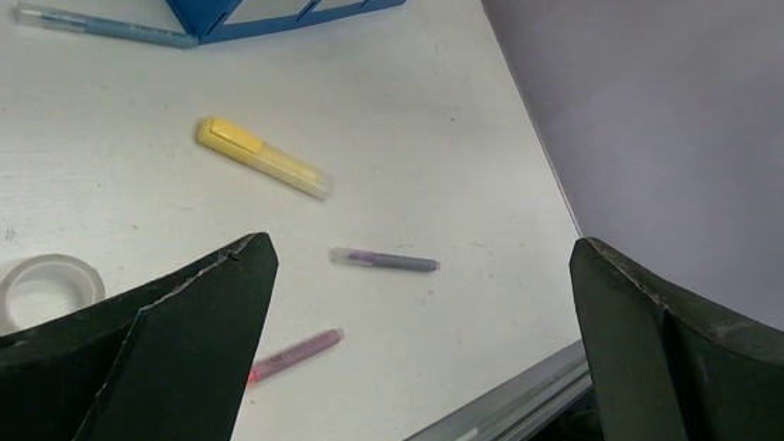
<question>Along the approach direction, how far is the tape roll located at 43,286 past the fingertips? Roughly is fine.</question>
<answer>7 cm</answer>
<question>How far do I need to slide sideways to line up with the tape roll located at 43,286? Roughly is fine.</question>
<answer>left 22 cm</answer>
